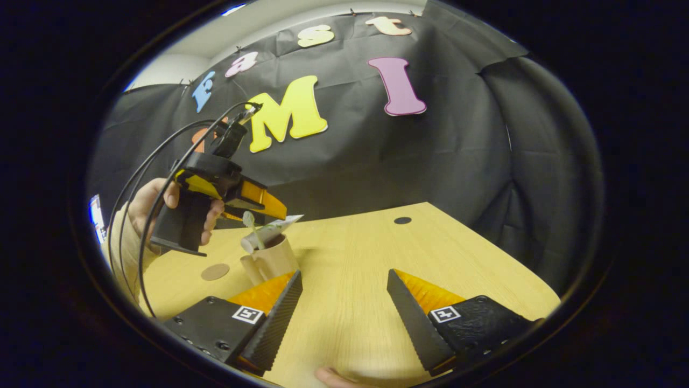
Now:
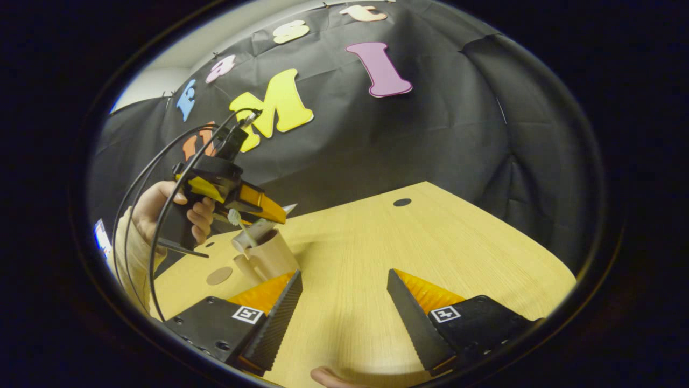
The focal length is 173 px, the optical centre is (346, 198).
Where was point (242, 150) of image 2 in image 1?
[251, 149]
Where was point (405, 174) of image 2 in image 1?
[408, 192]
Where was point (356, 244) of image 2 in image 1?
[356, 255]
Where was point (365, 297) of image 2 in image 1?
[364, 304]
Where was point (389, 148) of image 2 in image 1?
[396, 166]
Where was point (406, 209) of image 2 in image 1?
[405, 227]
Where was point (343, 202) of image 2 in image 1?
[345, 214]
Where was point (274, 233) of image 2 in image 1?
[282, 238]
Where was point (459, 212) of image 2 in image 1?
[455, 233]
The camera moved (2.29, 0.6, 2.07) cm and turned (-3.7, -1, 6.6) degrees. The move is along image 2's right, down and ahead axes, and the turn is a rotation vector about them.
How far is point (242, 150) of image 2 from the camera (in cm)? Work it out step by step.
Same point in image 1: (251, 149)
Lens distortion: too large to triangulate
Estimated depth ≈ 60.5 cm
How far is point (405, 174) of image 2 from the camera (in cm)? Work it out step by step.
Same point in image 1: (408, 192)
Lens distortion: small
Without the rotation = (408, 192) rotated by (3.7, 1, -6.6) degrees = (410, 173)
Disparity in x = 410 − 405 = 5 px, too small to triangulate
Estimated depth ≈ 57.9 cm
